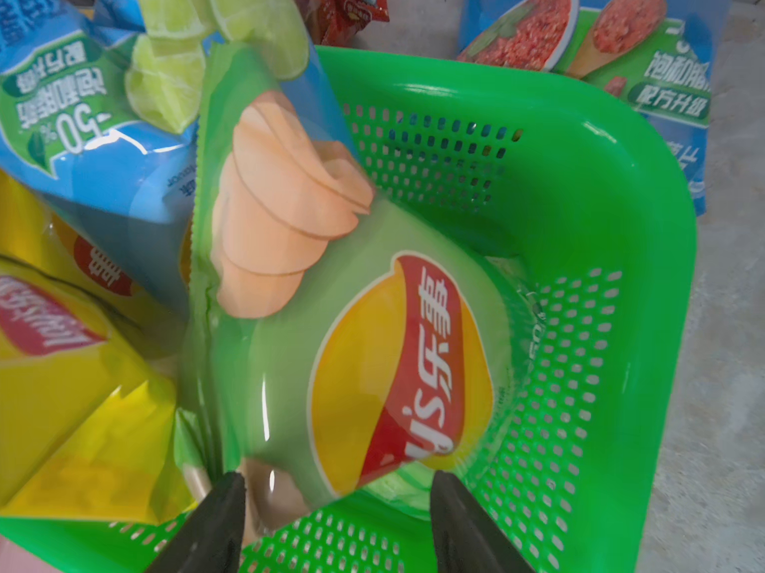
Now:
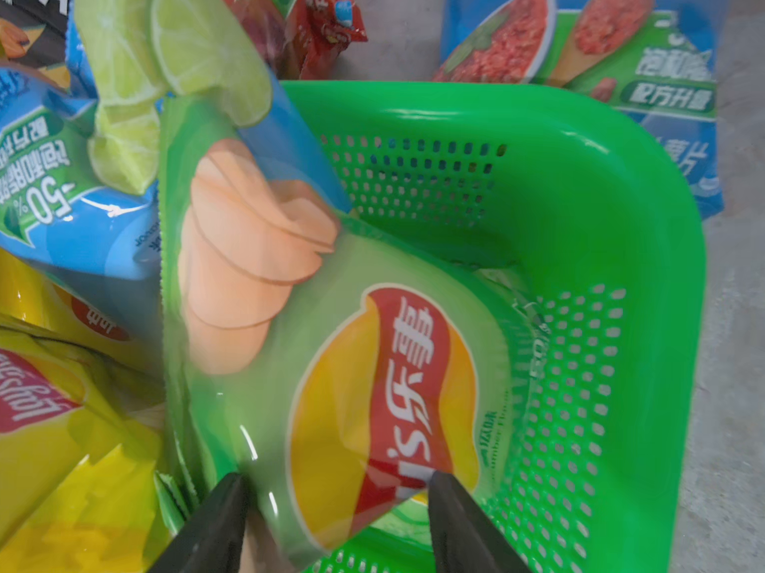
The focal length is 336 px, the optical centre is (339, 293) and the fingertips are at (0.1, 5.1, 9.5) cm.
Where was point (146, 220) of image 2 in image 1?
[182, 161]
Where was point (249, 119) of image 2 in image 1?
[288, 74]
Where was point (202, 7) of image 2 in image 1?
out of view
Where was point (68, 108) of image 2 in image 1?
[105, 37]
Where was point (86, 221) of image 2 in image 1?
[117, 156]
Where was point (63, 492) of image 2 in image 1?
[90, 423]
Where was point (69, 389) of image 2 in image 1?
[92, 324]
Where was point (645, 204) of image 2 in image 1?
[647, 194]
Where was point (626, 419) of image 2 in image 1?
[613, 399]
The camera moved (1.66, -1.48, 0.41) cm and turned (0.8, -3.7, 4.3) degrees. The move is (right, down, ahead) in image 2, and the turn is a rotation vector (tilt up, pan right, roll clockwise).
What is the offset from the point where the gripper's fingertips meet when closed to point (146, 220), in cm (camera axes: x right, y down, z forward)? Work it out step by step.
Match in image 1: (182, 161)
Lens distortion: small
Corrected for the turn = (182, 161) rotated by (-0.8, 3.7, -4.3) degrees = (200, 181)
Disparity in x = 200 − 146 = 54 px
Pixels from centre = 200 − 339 = -139 px
Depth = (focal length × move right − pixels from centre × move ahead) / disparity = (336 × 1.66 − (-139) × 0.41) / 54 = (557.76 − (-56.99)) / 54 = 614.75 / 54 = 11.4 cm
Right of the camera ≈ -6.5 cm
Down from the camera ≈ -2.3 cm
From the fingertips = (right, down, depth) − fingertips = (-6.5, -2.3, 11.4) − (0.1, 5.1, 9.5) = (-6.6, -7.4, 1.9) cm
Is that point where the fingertips would close? no
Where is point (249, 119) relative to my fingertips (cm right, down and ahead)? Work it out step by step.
Match in image 1: (288, 74)
Lens distortion: small
Corrected for the turn = (288, 74) rotated by (-0.8, 3.7, -4.3) degrees = (295, 86)
Disparity in x = 295 − 249 = 46 px
Pixels from centre = 295 − 339 = -44 px
Depth = (focal length × move right − pixels from centre × move ahead) / disparity = (336 × 1.66 − (-44) × 0.41) / 46 = (557.76 − (-18.04)) / 46 = 575.8 / 46 = 12.5 cm
Right of the camera ≈ -3.3 cm
Down from the camera ≈ -6.1 cm
From the fingertips = (right, down, depth) − fingertips = (-3.3, -6.1, 12.5) − (0.1, 5.1, 9.5) = (-3.4, -11.2, 3.0) cm
Is that point where the fingertips would close? no
